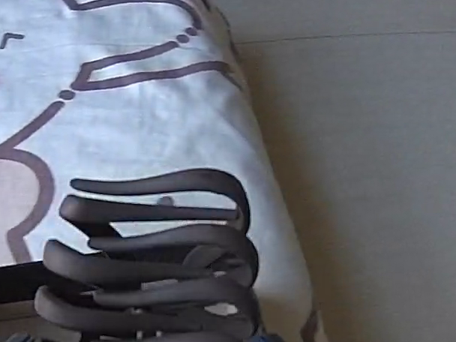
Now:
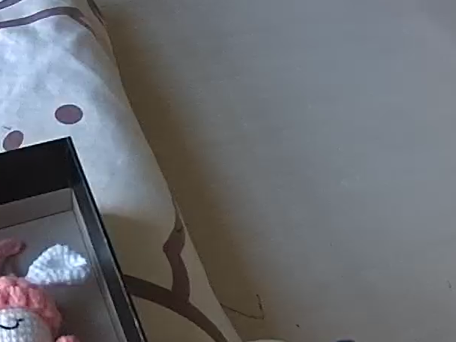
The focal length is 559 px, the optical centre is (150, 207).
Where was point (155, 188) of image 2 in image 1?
[297, 268]
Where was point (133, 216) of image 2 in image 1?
[277, 299]
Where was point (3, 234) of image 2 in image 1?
hidden
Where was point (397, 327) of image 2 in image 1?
out of view
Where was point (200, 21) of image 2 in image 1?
[334, 69]
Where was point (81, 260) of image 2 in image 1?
out of view
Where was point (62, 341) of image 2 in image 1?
out of view
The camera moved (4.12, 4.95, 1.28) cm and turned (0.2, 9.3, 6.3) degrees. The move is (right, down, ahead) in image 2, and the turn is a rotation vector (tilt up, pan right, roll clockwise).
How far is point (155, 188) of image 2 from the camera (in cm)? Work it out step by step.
In image 1: (297, 268)
Lens distortion: small
With the camera's turn undone = (297, 268) rotated by (-0.2, -9.3, -6.3) degrees = (209, 257)
Shift in y = 257 - 188 = 69 px
Pixels from centre = 257 - 207 = 50 px
Depth = (focal length * move down - pixels from centre * move ahead) / shift = (559 * 4.95 - 50 * 1.28) / 69 = (2767.05 - 64) / 69 = 2703.05 / 69 = 39.2 cm
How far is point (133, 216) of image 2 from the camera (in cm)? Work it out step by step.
In image 1: (277, 299)
Lens distortion: small
With the camera's turn undone = (277, 299) rotated by (-0.2, -9.3, -6.3) degrees = (194, 290)
Shift in y = 290 - 216 = 74 px
Pixels from centre = 290 - 207 = 83 px
Depth = (focal length * move down - pixels from centre * move ahead) / shift = (559 * 4.95 - 83 * 1.28) / 74 = (2767.05 - 106.24) / 74 = 2660.81 / 74 = 36.0 cm
